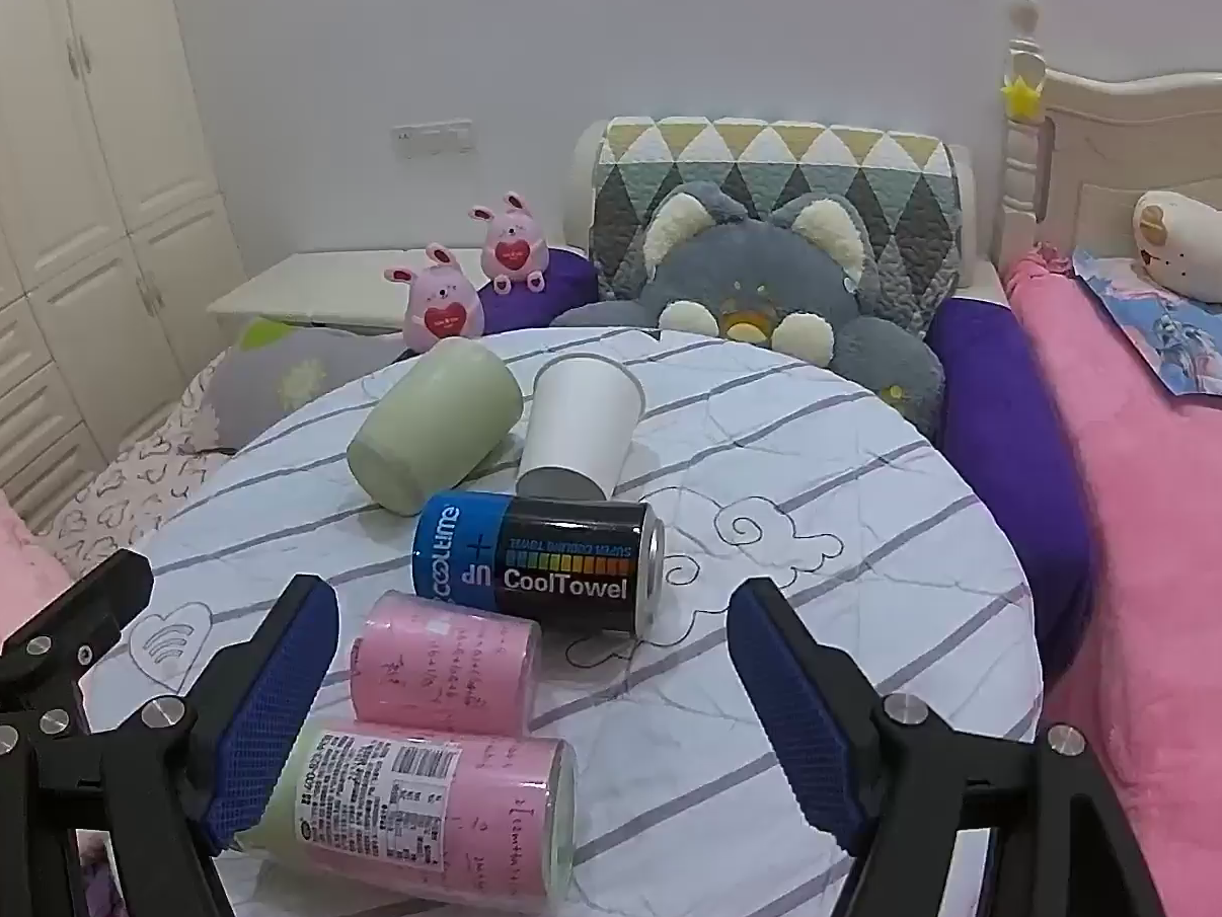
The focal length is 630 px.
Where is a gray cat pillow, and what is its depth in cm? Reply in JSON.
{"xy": [755, 299], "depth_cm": 86.9}
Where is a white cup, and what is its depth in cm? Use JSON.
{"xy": [580, 431], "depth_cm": 34.4}
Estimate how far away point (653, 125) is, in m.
1.07
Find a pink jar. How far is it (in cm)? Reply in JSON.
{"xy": [448, 661], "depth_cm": 22.9}
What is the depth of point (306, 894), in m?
0.19
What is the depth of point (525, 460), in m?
0.34
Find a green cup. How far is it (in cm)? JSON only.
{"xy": [433, 441], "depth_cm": 36.6}
